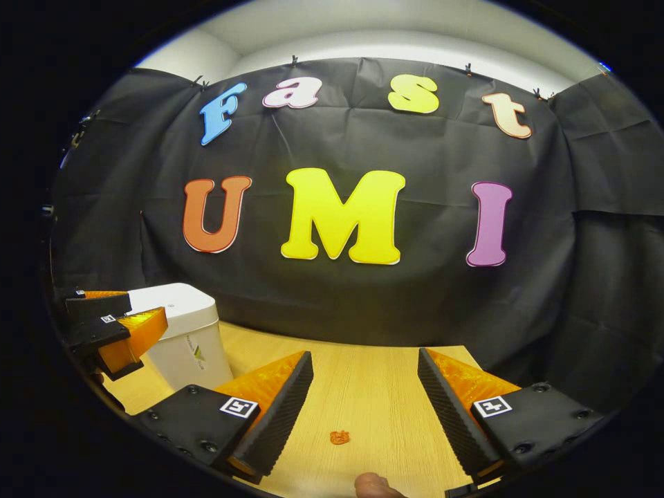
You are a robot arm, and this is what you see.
1. For this image, determine the depth of the surface at (518, 263). (in cm) Round it. Write numbers in words.
Fifty-three centimetres.
2. Is the surface at (379, 413) further back in the scene than the surface at (402, 353)? (Y/N)
N.
3. Would you say the surface at (317, 353) or the surface at (348, 400) is farther from the camera?
The surface at (317, 353).
4. What is the depth value of the surface at (207, 257)? (in cm) Round it. Write numbers in words.
Seventy-one centimetres.
5. Where along the depth axis is the surface at (313, 125), counting from the camera? (in cm) Round it. Write numbers in words.
Sixty-two centimetres.
